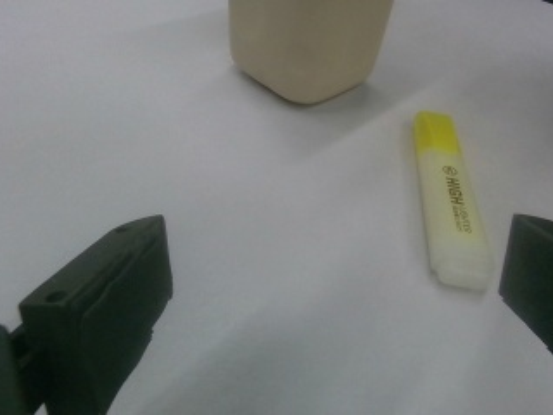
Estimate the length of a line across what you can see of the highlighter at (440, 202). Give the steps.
Physical size: about 2.4 cm
Opposite edges: (422, 206), (473, 197)
Apparent size = sqrt((473 - 422)^2 + (206 - 197)^2) = 52 px
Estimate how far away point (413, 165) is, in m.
0.214
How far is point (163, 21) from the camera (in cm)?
29.6
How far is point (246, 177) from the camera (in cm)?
19.0
